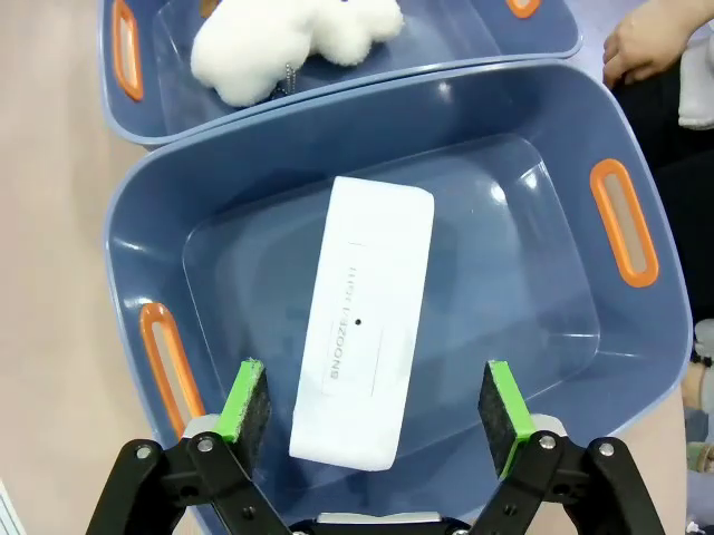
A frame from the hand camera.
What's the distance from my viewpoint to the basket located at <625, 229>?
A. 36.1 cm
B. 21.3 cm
B.
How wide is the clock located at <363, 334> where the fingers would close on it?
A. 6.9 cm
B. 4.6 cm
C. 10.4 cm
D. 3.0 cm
B.
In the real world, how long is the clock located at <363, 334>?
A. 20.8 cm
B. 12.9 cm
B.
